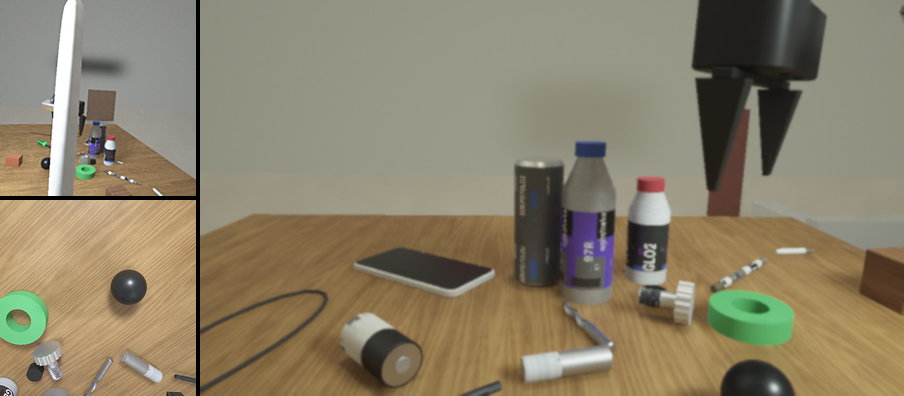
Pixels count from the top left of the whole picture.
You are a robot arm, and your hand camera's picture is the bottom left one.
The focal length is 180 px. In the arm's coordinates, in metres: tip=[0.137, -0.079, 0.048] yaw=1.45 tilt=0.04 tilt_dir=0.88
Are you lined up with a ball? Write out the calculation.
Ball: pixel (128, 287)
Going straight down, the gripper lands at: (82, 310)
Error right in the image: about 0.050 m
Error up in the image: about 0.043 m
Image right, in the arm's axes = (cos(yaw), sin(yaw)) = (cos(1.45), sin(1.45)) = (0.121, 0.993)
Image up, in the arm's axes = (-sin(yaw), cos(yaw)) = (-0.993, 0.121)
Move = error right * image right + error up * image up = 0.050 * (0.121, 0.993) + 0.043 * (-0.993, 0.121) = (-0.037, 0.055) m
Target = tip + move = (0.137, -0.079) + (-0.037, 0.055) = (0.100, -0.024) m
Length of the move = sqrt((-0.037)^2 + 0.055^2) = 0.066 m
Lined up (within 0.02 m)? 0.066 >= 0.02, so no
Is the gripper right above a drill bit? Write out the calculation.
Drill bit: pixel (99, 375)
Going straight down, the gripper lands at: (82, 310)
Error right in the image: about 0.026 m
Error up in the image: about -0.100 m
Image right, in the arm's axes = (cos(yaw), sin(yaw)) = (cos(1.45), sin(1.45)) = (0.121, 0.993)
Image up, in the arm's axes = (-sin(yaw), cos(yaw)) = (-0.993, 0.121)
Move = error right * image right + error up * image up = 0.026 * (0.121, 0.993) + (-0.100) * (-0.993, 0.121) = (0.102, 0.014) m
Target = tip + move = (0.137, -0.079) + (0.102, 0.014) = (0.239, -0.065) m
Length of the move = sqrt(0.102^2 + 0.014^2) = 0.103 m
Lined up (within 0.02 m)? 0.103 >= 0.02, so no
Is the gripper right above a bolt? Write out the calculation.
Bolt: pixel (48, 357)
Going straight down, the gripper lands at: (82, 310)
Error right in the image: about -0.042 m
Error up in the image: about -0.049 m
Image right, in the arm's axes = (cos(yaw), sin(yaw)) = (cos(1.45), sin(1.45)) = (0.121, 0.993)
Image up, in the arm's axes = (-sin(yaw), cos(yaw)) = (-0.993, 0.121)
Move = error right * image right + error up * image up = -0.042 * (0.121, 0.993) + (-0.049) * (-0.993, 0.121) = (0.044, -0.048) m
Target = tip + move = (0.137, -0.079) + (0.044, -0.048) = (0.181, -0.127) m
Length of the move = sqrt(0.044^2 + (-0.048)^2) = 0.065 m
Lined up (within 0.02 m)? 0.065 >= 0.02, so no
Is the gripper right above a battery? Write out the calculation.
Battery: pixel (140, 366)
Going straight down, the gripper lands at: (82, 310)
Error right in the image: about 0.083 m
Error up in the image: about -0.078 m
Image right, in the arm's axes = (cos(yaw), sin(yaw)) = (cos(1.45), sin(1.45)) = (0.121, 0.993)
Image up, in the arm's axes = (-sin(yaw), cos(yaw)) = (-0.993, 0.121)
Move = error right * image right + error up * image up = 0.083 * (0.121, 0.993) + (-0.078) * (-0.993, 0.121) = (0.087, 0.073) m
Target = tip + move = (0.137, -0.079) + (0.087, 0.073) = (0.224, -0.006) m
Length of the move = sqrt(0.087^2 + 0.073^2) = 0.114 m
Lined up (within 0.02 m)? 0.114 >= 0.02, so no
